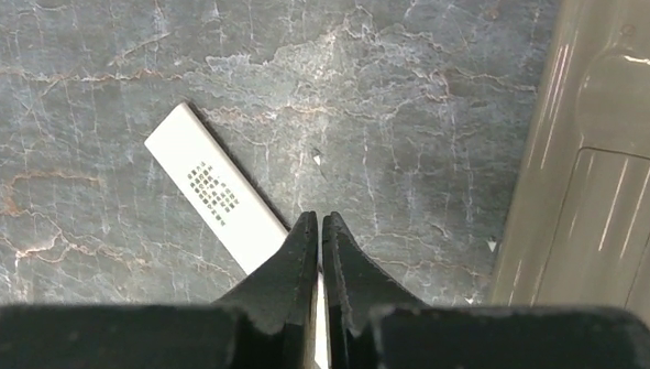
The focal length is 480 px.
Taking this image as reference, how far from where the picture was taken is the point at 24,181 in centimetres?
24.6

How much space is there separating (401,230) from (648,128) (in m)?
0.087

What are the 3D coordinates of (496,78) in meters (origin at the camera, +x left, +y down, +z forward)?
(-0.057, -0.035, 0.157)

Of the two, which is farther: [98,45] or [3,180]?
[3,180]

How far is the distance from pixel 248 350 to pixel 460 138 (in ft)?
0.468

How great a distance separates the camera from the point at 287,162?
7.54 inches

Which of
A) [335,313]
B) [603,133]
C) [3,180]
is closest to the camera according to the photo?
[335,313]

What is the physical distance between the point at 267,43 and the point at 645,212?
13.7cm

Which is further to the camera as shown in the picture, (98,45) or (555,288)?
(98,45)

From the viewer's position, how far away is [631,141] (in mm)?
129

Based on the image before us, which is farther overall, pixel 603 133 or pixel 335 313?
pixel 603 133

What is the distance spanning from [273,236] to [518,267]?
0.095 meters

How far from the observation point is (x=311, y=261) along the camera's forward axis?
10.2cm

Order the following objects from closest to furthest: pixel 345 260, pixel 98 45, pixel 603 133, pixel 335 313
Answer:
pixel 335 313 < pixel 345 260 < pixel 603 133 < pixel 98 45

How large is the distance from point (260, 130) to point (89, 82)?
0.290ft

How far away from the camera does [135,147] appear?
0.708 feet

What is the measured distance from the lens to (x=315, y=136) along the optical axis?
0.185 m

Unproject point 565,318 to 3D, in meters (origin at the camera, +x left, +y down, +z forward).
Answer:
(-0.017, 0.010, 0.034)

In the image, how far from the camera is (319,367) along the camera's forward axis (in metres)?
0.098

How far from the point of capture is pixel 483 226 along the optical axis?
17.2cm

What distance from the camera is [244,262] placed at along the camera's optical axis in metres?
0.206

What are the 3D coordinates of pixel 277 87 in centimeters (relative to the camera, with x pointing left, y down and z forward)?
(1.8, -3.8, 18.5)

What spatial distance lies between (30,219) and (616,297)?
0.267m
